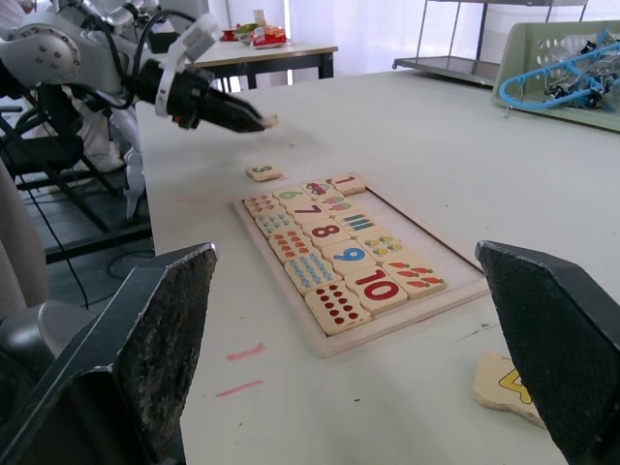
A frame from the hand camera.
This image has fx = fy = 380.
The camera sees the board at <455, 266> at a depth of 25.1 cm.
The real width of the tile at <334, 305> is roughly 2.7 cm.
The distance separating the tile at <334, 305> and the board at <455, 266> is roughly 9.0 cm.
